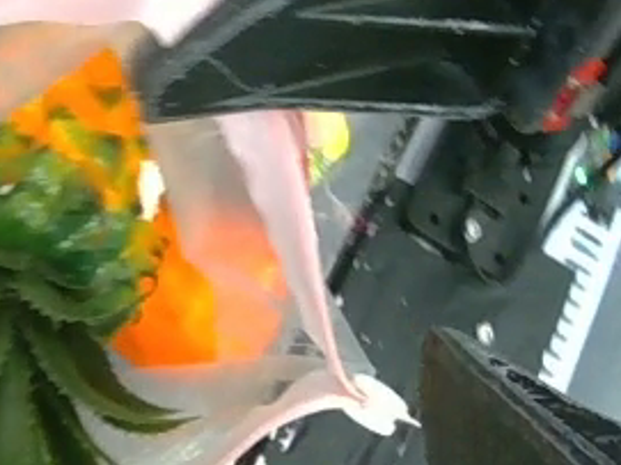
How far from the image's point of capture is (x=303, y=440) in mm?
476

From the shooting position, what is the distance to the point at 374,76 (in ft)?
0.723

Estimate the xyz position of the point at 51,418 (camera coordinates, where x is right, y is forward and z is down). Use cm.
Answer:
(-6.5, 24.1, 4.6)

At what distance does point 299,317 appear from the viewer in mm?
261

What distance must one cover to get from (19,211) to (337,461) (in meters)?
0.272

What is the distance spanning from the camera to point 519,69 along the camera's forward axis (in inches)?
8.63

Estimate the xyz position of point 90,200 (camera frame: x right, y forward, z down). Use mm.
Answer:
(-59, 257, -8)

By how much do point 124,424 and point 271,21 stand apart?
0.108 m

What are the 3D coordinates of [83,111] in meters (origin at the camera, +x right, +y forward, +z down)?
(-0.061, 0.258, -0.032)

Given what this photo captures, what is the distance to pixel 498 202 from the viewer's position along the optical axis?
1.784 ft

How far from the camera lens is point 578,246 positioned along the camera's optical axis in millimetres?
567

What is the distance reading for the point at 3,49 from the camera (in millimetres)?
213

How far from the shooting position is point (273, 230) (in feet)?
0.783

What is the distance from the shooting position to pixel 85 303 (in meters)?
0.249
